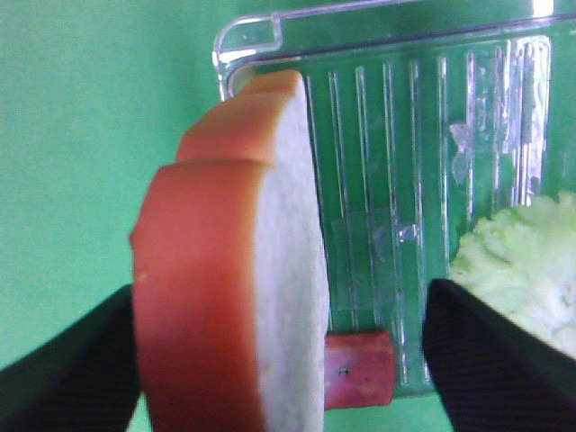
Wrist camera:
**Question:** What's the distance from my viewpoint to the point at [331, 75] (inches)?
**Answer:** It's 7 in away.

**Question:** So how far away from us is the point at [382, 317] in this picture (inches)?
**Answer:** Estimated at 9 in.

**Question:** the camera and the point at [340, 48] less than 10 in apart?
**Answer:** Yes.

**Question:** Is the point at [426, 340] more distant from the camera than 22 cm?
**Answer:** No.

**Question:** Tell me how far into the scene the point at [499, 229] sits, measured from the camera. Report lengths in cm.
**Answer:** It's about 19 cm away.

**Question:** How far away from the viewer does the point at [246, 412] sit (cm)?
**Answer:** The camera is 7 cm from the point at [246, 412].

